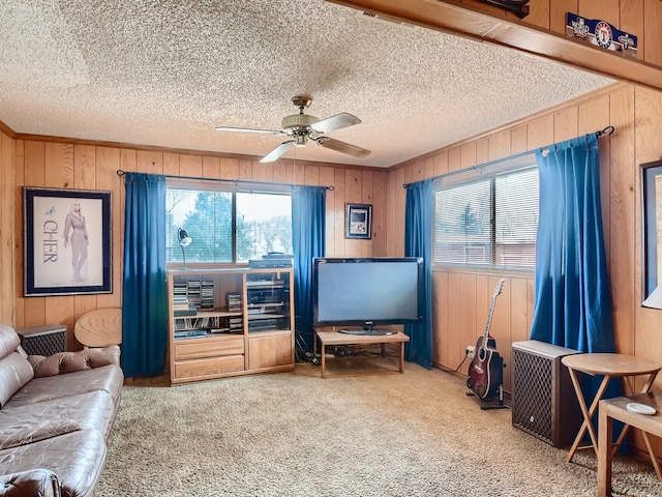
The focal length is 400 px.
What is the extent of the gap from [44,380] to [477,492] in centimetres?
291

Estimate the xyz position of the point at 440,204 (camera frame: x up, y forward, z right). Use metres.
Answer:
(0.49, 4.46, 1.22)

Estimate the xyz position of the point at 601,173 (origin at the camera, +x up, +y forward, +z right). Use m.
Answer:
(0.52, 2.75, 1.87)

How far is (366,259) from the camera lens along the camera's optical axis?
14.5 feet

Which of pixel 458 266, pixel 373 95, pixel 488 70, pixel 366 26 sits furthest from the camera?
pixel 458 266

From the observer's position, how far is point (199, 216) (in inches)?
180

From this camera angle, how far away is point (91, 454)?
1817 millimetres

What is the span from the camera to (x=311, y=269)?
15.7ft

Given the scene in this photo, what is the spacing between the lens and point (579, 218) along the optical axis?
109 inches

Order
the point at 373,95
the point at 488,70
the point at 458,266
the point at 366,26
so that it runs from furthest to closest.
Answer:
1. the point at 458,266
2. the point at 373,95
3. the point at 488,70
4. the point at 366,26

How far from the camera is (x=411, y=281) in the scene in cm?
447

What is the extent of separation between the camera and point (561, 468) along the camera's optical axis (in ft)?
7.83

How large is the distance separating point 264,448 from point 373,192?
3.64m

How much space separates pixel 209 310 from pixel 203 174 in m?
1.54

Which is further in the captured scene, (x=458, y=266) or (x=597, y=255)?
(x=458, y=266)

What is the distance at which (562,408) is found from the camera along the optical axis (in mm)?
2633

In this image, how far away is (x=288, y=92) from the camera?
2.79 metres

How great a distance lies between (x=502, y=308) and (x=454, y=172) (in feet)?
4.85

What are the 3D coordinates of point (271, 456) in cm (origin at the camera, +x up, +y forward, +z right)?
(-133, 255, -38)

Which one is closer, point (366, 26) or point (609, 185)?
point (366, 26)

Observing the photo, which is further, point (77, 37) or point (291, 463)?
point (291, 463)

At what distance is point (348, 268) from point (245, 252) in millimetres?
1282

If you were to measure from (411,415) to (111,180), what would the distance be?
3.73 meters
